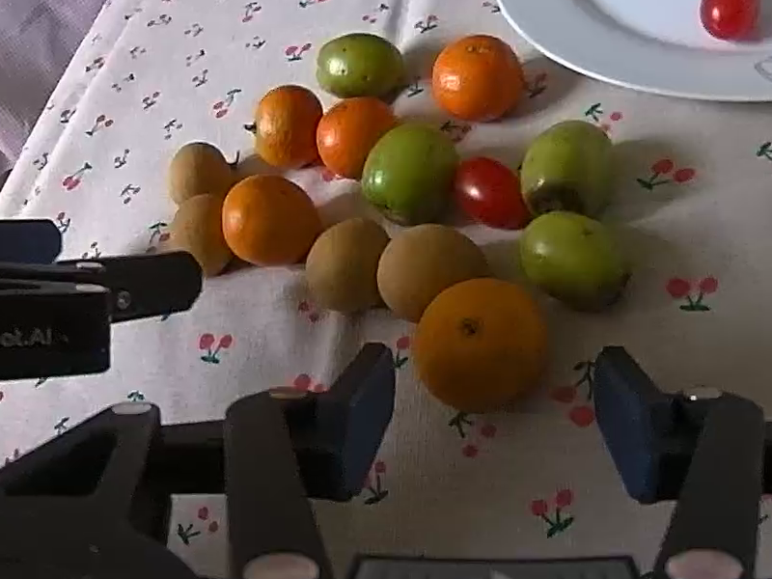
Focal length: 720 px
Someone behind the camera has a finger on the orange @ column 482, row 343. Should I tell them to slide it left or right to reach the red cherry tomato @ column 729, row 12? Answer in JSON.
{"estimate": "right"}
To decrease the gap between the orange @ column 482, row 343 and the red cherry tomato @ column 729, row 12 by moving only the orange @ column 482, row 343, do I sweep it right or left in the image? Answer in JSON.
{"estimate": "right"}
